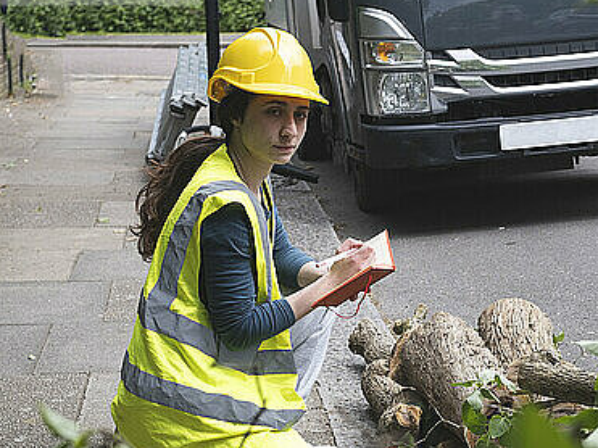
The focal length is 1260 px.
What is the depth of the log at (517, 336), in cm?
427.0
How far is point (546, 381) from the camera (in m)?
3.347
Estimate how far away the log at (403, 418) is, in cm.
374.6
